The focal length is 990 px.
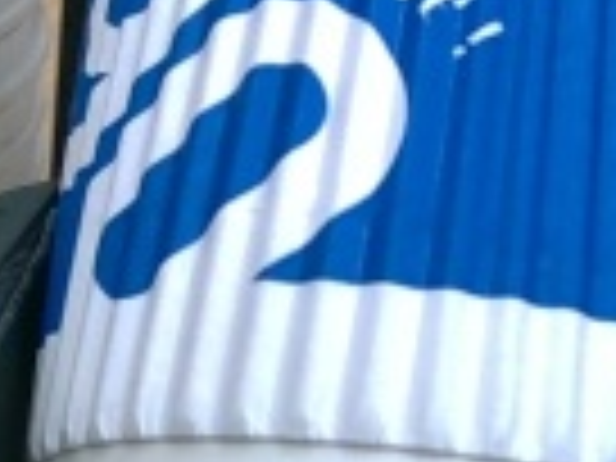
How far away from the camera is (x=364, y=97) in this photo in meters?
0.065

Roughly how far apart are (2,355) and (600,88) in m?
0.048

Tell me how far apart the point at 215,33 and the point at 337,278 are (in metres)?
0.020

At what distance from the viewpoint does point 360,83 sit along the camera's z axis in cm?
6.5

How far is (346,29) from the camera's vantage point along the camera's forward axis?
0.066 metres

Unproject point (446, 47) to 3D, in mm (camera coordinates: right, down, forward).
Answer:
(9, -12, 65)

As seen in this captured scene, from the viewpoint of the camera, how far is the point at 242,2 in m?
0.068

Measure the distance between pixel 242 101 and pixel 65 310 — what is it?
0.020 m

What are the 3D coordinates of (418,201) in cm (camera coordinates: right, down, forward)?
(0.7, -0.2, 6.3)

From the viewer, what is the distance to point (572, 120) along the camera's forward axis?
65 millimetres

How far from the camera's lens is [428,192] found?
6.3cm

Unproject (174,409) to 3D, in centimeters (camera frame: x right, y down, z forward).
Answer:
(-0.8, 1.1, 6.2)

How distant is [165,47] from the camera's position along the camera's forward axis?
0.231ft

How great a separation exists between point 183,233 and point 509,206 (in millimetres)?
21

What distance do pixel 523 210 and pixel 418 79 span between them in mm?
11

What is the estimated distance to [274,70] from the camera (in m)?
0.066

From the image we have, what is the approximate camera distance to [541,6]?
66mm
